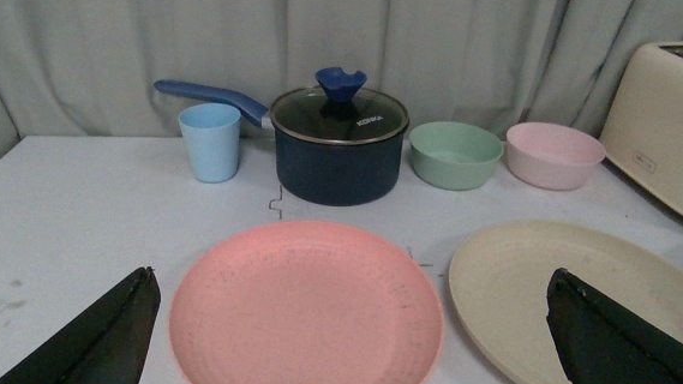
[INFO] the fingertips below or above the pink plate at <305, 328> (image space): Above.
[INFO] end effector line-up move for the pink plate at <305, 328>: Left 0 cm and down 26 cm.
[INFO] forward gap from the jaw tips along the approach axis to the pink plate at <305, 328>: 22 cm.
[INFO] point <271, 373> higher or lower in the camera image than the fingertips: Lower.
